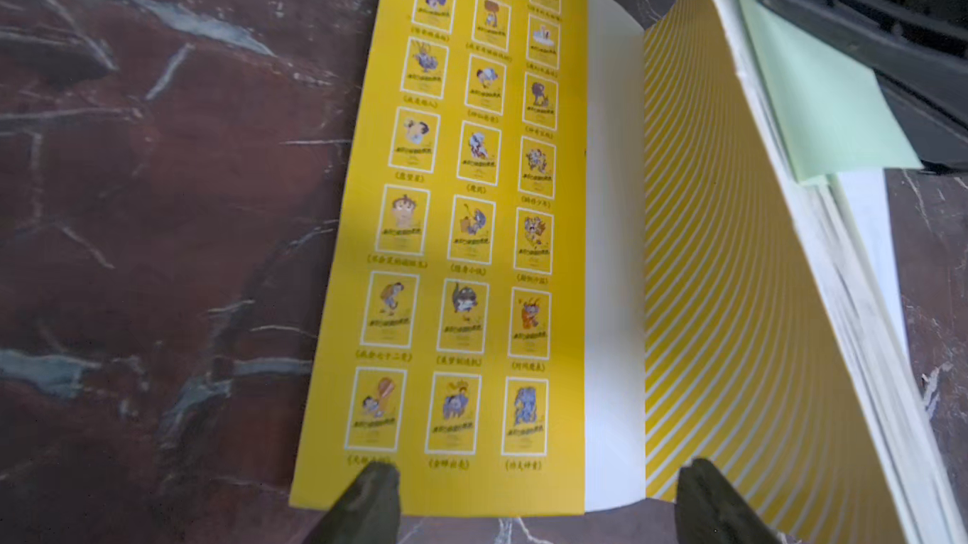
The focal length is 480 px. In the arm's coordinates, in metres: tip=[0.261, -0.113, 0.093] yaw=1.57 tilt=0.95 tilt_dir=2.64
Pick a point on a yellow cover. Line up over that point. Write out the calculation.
Yellow cover: pixel (449, 354)
Where the gripper would land: (419, 445)
Error right in the picture ≈ 0.008 m
Error up in the picture ≈ 0.026 m
Picture right, in the arm's axes = (cos(yaw), sin(yaw)) = (cos(1.57), sin(1.57)) = (0.001, 1.000)
Picture up, in the arm's axes = (-sin(yaw), cos(yaw)) = (-1.000, 0.001)
Move = error right * picture right + error up * picture up = 0.008 * (0.001, 1.000) + 0.026 * (-1.000, 0.001) = (-0.026, 0.008) m
New position = tip + move = (0.261, -0.113) + (-0.026, 0.008) = (0.235, -0.105) m
Length of the move = sqrt((-0.026)^2 + 0.008^2) = 0.027 m
Lined up already (within 0.02 m)? 0.027 >= 0.02, so no
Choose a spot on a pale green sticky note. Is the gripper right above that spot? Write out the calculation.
Pale green sticky note: pixel (838, 126)
Where the gripper would land: (419, 445)
Error right in the picture ≈ 0.050 m
Error up in the picture ≈ 0.067 m
Picture right, in the arm's axes = (cos(yaw), sin(yaw)) = (cos(1.57), sin(1.57)) = (0.001, 1.000)
Picture up, in the arm's axes = (-sin(yaw), cos(yaw)) = (-1.000, 0.001)
Move = error right * picture right + error up * picture up = 0.050 * (0.001, 1.000) + 0.067 * (-1.000, 0.001) = (-0.067, 0.050) m
New position = tip + move = (0.261, -0.113) + (-0.067, 0.050) = (0.194, -0.063) m
Length of the move = sqrt((-0.067)^2 + 0.050^2) = 0.084 m
Lined up (within 0.02 m)? 0.084 >= 0.02, so no
